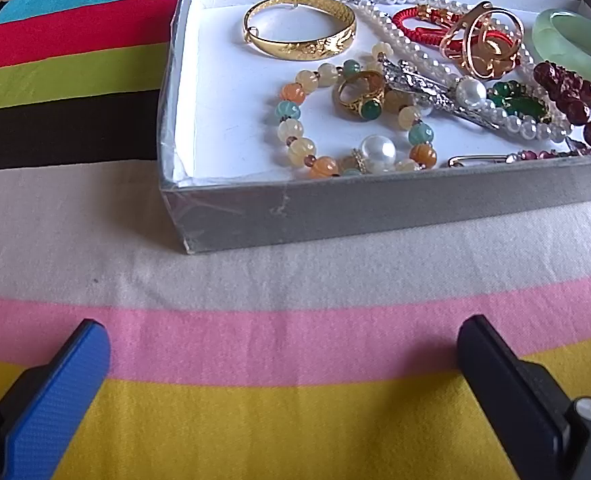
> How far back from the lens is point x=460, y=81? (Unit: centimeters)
15.9 cm
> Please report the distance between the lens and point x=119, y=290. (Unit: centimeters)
12.4 cm
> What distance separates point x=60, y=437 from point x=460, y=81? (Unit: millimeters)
188 mm
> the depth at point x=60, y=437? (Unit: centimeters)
7.9 cm
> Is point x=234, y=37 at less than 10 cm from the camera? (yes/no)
No
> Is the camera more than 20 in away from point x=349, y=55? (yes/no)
No
